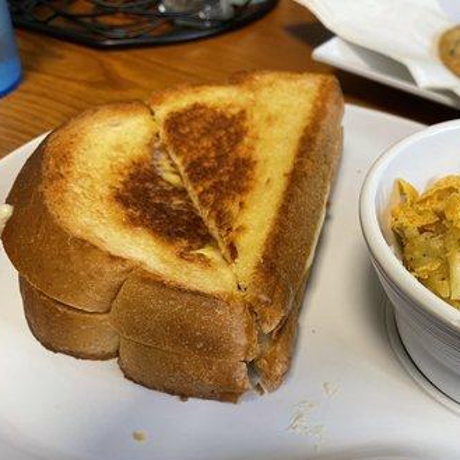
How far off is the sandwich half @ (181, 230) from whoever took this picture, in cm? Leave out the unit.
31.2
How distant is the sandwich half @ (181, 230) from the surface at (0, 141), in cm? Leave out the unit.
13.1
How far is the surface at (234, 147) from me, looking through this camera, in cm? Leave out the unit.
35.1
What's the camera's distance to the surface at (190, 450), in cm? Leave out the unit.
27.4
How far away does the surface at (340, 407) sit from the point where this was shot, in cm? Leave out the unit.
28.9
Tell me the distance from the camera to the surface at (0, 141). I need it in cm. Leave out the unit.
39.8
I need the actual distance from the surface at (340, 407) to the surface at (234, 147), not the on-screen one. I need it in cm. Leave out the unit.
11.3
